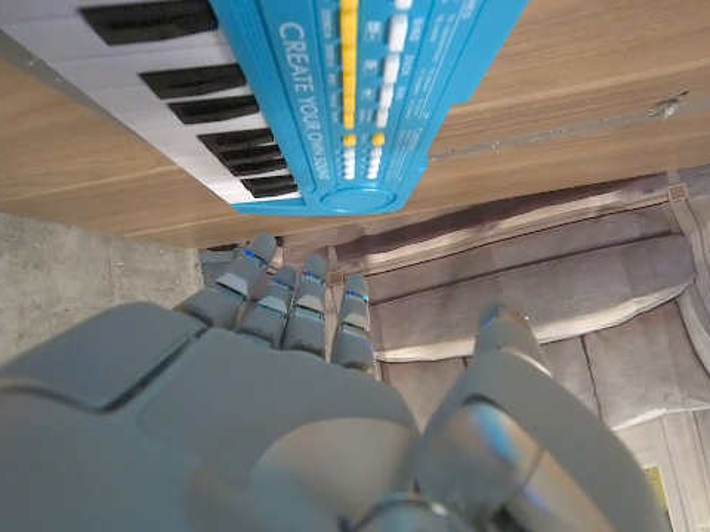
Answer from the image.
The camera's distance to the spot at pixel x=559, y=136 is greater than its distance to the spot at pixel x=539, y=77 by 0.106 metres.
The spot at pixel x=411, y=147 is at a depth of 0.183 metres.
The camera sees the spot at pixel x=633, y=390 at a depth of 0.519 metres.
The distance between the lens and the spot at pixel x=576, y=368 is 0.520 metres.
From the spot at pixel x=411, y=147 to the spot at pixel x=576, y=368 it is 0.512 metres.
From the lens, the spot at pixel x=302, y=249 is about 0.616 metres away.
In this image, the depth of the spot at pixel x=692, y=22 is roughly 0.196 metres.
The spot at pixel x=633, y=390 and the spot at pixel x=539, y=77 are 0.528 metres apart.
